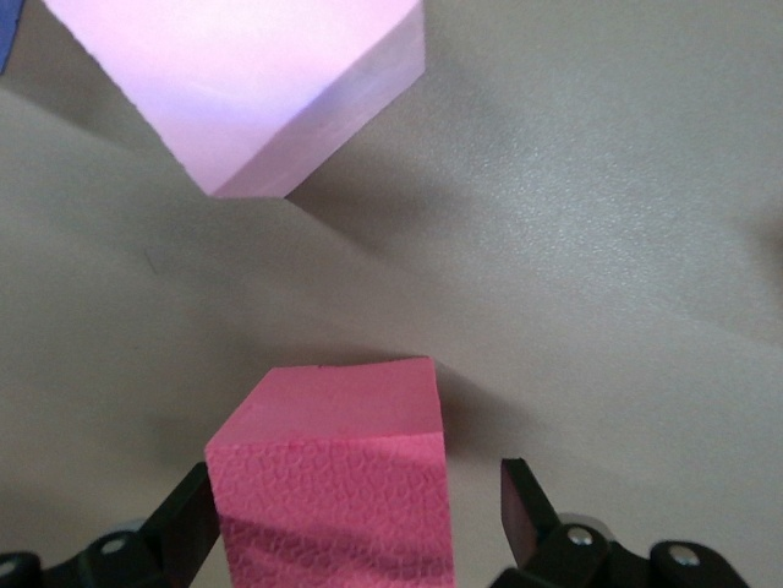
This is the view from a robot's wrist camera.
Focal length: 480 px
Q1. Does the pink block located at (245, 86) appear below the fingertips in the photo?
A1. No

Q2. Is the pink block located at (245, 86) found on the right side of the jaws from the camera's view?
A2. No

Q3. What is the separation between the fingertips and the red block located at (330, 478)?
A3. 53 mm

